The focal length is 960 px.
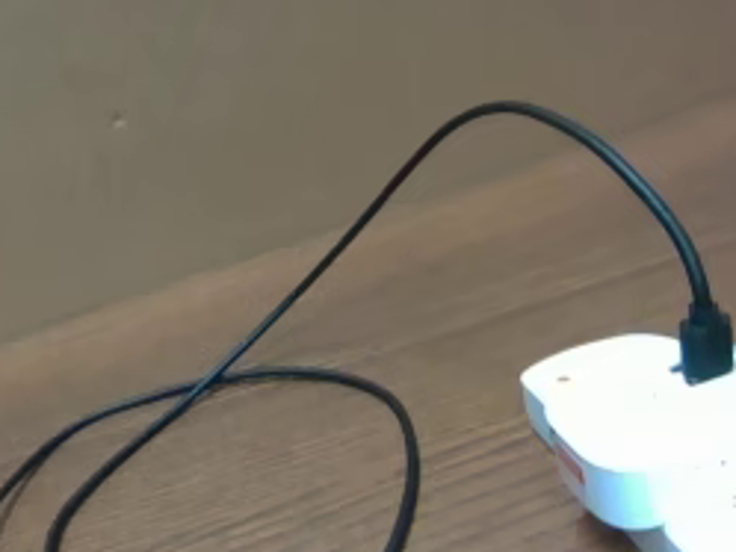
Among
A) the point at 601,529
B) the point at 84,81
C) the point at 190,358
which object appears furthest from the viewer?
the point at 84,81

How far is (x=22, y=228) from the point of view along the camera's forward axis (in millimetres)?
591

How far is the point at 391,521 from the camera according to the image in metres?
0.384

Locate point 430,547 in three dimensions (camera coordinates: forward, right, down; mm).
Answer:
(366, 22, 101)

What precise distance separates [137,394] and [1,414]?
87mm

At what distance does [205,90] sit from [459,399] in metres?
0.266

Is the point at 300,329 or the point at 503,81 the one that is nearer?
the point at 300,329

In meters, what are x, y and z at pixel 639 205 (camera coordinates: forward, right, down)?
(0.573, 0.143, -0.038)

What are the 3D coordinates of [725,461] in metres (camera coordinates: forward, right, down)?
(0.315, 0.103, 0.056)

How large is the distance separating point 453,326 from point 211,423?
0.131 meters

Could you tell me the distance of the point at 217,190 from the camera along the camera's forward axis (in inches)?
24.37

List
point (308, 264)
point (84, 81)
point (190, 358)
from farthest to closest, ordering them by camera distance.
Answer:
point (308, 264)
point (84, 81)
point (190, 358)

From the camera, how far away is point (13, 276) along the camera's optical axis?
600mm

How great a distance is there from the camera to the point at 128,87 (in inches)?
22.84

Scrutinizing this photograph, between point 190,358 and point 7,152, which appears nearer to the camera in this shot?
point 190,358

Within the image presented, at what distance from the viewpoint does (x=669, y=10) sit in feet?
2.169

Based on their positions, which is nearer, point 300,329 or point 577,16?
point 300,329

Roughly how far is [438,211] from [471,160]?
0.049m

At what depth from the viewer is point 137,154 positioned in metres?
0.596

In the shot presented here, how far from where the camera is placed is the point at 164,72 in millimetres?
583

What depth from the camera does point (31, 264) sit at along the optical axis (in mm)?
600

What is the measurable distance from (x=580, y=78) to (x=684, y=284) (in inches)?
8.45

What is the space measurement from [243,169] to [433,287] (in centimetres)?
15.5
